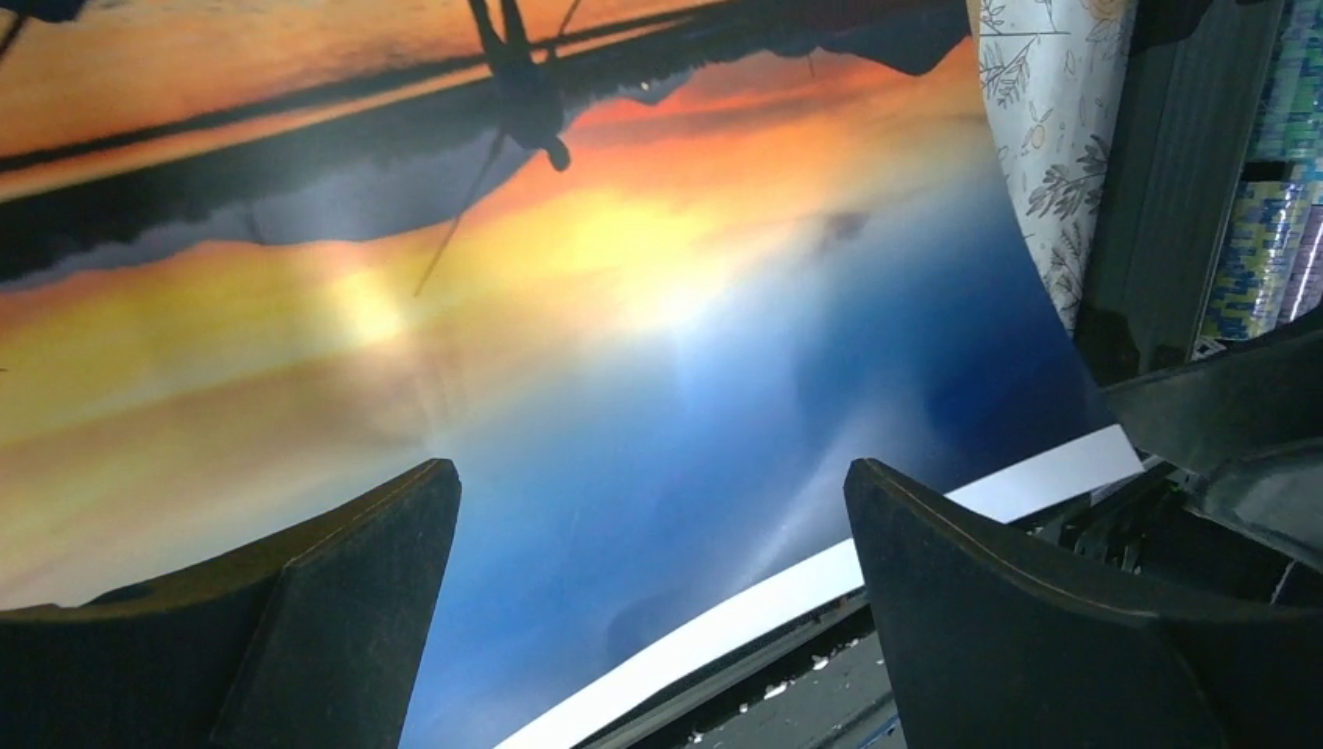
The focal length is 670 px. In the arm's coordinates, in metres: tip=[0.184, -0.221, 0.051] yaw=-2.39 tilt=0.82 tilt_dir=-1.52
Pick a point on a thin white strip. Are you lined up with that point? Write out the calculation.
Thin white strip: at (1091, 461)
Going straight down, the gripper lands at: (576, 420)
Error right in the picture ≈ 0.165 m
Error up in the picture ≈ -0.028 m
Picture right, in the arm's axes = (cos(yaw), sin(yaw)) = (cos(-2.39), sin(-2.39)) = (-0.731, -0.683)
Picture up, in the arm's axes = (-sin(yaw), cos(yaw)) = (0.683, -0.731)
Move = error right * picture right + error up * picture up = 0.165 * (-0.731, -0.683) + (-0.028) * (0.683, -0.731) = (-0.140, -0.092) m
Target = tip + move = (0.184, -0.221) + (-0.140, -0.092) = (0.044, -0.313) m
Length of the move = sqrt((-0.140)^2 + (-0.092)^2) = 0.168 m
Lined up (within 0.02 m)? 0.168 >= 0.02, so no
